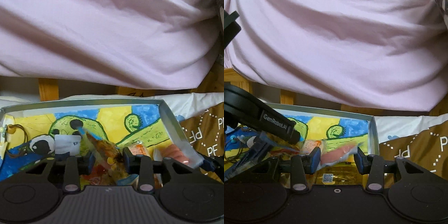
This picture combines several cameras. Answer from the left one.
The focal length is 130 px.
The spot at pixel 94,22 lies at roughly 19.2 cm from the camera.
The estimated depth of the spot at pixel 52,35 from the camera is 15.7 cm.
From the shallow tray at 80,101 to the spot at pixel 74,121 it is 3.9 cm.
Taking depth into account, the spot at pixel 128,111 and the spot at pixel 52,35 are 20.1 cm apart.
